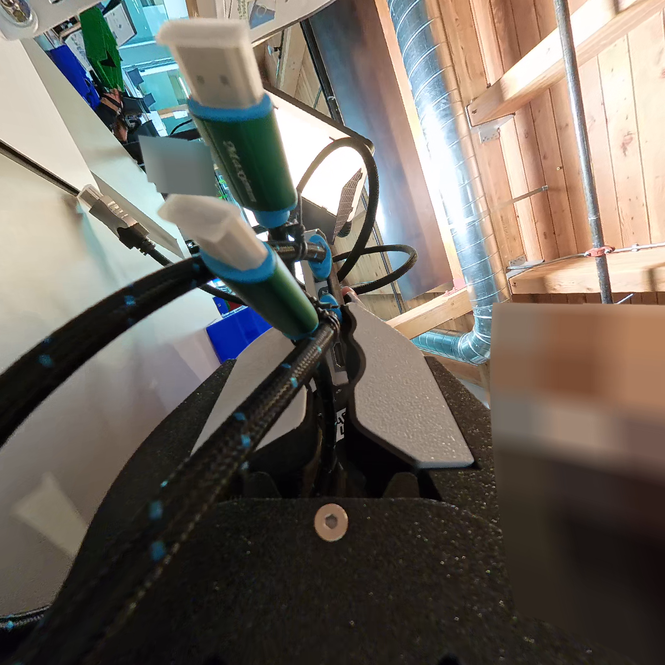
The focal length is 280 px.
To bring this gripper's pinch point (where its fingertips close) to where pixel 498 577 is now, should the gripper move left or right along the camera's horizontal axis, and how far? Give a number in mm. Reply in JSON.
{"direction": "right", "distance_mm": 26}

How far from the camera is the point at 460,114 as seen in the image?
1.655m

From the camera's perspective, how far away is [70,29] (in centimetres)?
171.7

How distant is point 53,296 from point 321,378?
0.142 meters

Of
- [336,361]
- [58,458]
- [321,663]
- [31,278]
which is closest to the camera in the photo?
[321,663]

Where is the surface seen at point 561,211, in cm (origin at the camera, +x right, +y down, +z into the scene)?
(165.0, -87.4, 201.0)

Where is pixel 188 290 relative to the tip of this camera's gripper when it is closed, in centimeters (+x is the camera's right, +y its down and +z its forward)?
(-3.2, 0.0, -8.0)

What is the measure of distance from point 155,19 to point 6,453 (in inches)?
280.46

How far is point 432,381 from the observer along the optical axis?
0.279 feet

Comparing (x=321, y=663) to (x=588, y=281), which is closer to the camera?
(x=321, y=663)

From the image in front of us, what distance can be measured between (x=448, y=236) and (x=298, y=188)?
2.339m

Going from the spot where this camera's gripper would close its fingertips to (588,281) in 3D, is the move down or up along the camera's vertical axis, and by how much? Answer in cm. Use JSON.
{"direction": "up", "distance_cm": 30.1}

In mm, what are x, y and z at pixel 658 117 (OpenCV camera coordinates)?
(1672, -1104, 1431)

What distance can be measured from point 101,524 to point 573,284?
2.352 metres

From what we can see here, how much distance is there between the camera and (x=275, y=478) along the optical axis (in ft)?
0.229

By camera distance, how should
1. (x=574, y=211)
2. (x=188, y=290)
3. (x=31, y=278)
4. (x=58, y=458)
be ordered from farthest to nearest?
(x=574, y=211) > (x=31, y=278) > (x=58, y=458) > (x=188, y=290)

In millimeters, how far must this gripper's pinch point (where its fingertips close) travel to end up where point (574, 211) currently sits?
2595

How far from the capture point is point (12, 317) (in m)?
0.109

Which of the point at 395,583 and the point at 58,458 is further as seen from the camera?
the point at 58,458

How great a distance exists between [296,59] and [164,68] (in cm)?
216.7

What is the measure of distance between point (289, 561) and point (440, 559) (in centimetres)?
2.4

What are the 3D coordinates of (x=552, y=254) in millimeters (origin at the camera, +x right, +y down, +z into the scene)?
(1715, -612, 2177)

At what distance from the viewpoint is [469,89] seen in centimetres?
207.5

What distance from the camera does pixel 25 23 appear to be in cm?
19.4

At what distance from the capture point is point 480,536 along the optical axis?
0.048 meters

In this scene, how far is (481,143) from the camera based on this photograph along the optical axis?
2.155 metres

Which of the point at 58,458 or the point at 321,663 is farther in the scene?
the point at 58,458
